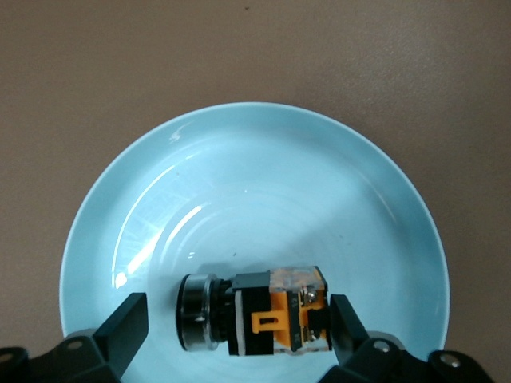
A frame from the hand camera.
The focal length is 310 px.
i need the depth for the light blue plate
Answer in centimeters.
roughly 16.0 centimetres
